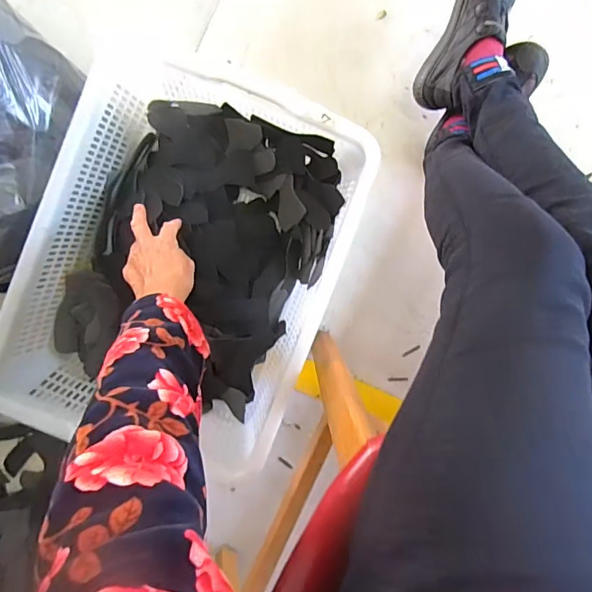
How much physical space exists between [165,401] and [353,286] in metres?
0.475

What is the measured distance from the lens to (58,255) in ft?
2.183

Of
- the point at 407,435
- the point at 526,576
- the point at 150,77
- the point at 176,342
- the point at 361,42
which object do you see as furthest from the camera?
the point at 361,42

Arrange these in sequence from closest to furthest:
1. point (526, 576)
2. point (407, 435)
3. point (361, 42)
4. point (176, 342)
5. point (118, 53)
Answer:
point (526, 576) < point (407, 435) < point (176, 342) < point (118, 53) < point (361, 42)

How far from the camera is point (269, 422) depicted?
0.658m

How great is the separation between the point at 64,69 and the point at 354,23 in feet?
1.521

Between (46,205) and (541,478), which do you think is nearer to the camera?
(541,478)

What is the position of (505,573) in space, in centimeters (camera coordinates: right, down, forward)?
(13.2, 17.3, 29.2)

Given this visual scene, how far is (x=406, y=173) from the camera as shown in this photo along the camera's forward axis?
0.750m

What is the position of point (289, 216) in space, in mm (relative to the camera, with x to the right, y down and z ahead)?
(-10, -132, 717)

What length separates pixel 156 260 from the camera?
514 mm

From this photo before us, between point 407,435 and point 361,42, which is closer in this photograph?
point 407,435

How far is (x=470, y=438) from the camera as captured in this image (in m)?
0.318

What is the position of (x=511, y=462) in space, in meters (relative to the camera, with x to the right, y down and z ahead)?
(0.150, 0.114, 0.314)

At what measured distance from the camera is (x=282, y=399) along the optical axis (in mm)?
656

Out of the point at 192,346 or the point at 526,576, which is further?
the point at 192,346

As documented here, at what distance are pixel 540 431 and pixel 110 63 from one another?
0.652 m

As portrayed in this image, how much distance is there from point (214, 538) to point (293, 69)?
2.759ft

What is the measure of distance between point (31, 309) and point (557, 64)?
0.937 m

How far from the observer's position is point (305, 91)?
29.66 inches

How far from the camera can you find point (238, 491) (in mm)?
844

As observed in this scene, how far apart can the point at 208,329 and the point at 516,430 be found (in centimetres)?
49.8

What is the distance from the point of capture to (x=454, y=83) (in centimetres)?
60.2
